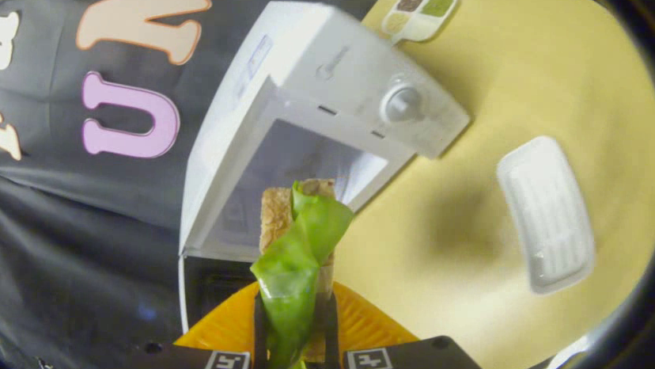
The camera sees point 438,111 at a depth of 0.247 metres.
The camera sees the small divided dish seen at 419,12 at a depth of 0.352 metres.
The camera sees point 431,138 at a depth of 0.279 metres.
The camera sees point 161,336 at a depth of 0.728 metres.
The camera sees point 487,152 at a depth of 0.267 metres.
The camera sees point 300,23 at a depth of 0.168 metres.
